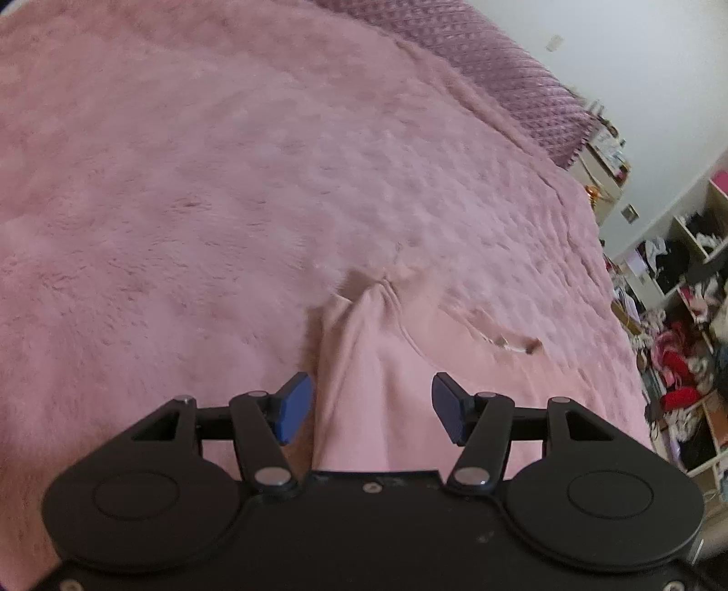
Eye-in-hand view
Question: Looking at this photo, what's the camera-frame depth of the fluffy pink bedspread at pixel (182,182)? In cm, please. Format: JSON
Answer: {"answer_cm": 30.1}

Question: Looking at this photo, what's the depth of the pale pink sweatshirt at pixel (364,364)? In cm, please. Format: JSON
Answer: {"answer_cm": 25.8}

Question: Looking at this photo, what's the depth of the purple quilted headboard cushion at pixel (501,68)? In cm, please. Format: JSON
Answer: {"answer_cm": 112.5}

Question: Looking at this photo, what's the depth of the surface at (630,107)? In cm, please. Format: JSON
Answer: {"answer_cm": 132.6}

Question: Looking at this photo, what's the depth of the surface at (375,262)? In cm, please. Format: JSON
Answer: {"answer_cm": 40.1}

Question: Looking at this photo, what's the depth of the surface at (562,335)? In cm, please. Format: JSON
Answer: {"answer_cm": 61.1}

